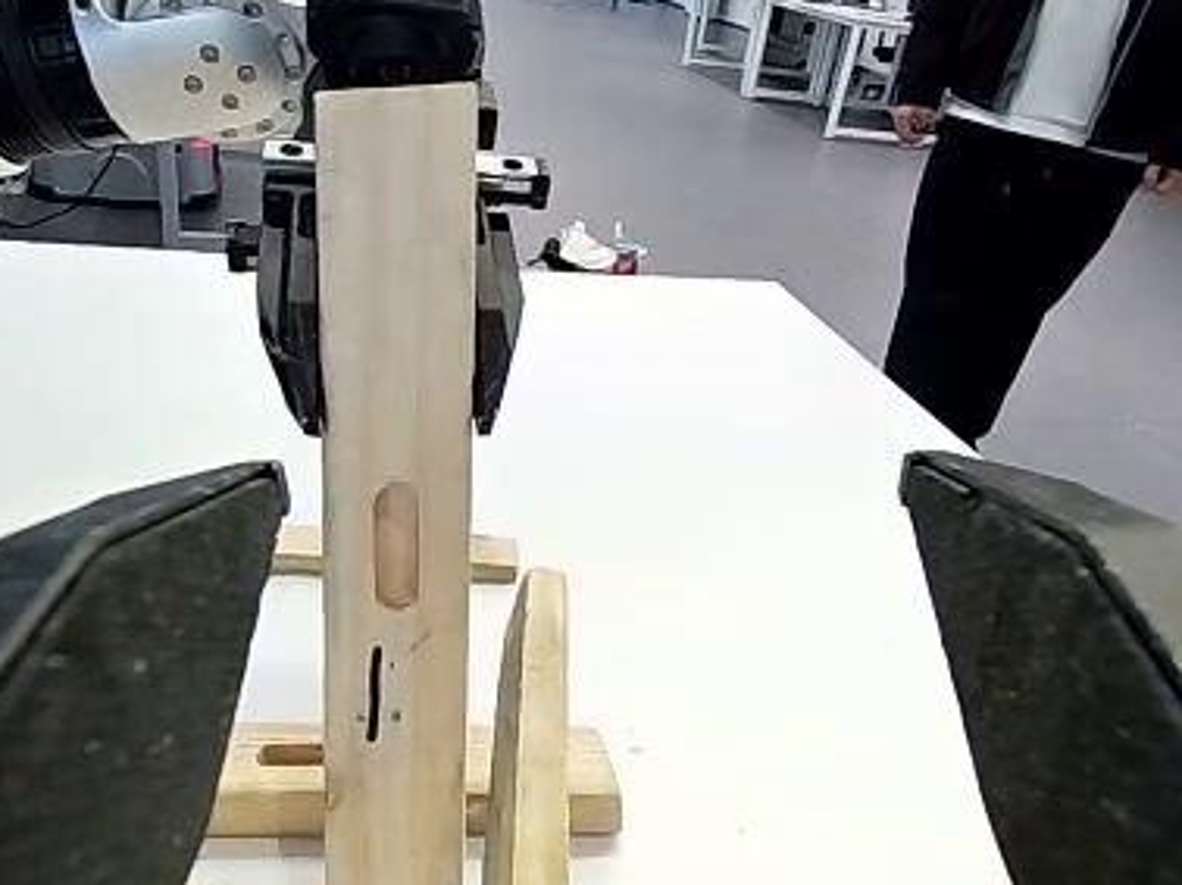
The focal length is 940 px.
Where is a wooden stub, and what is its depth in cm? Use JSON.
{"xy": [398, 192], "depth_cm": 21.6}
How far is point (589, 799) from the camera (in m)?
0.333
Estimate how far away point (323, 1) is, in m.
0.213
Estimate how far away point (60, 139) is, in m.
0.313
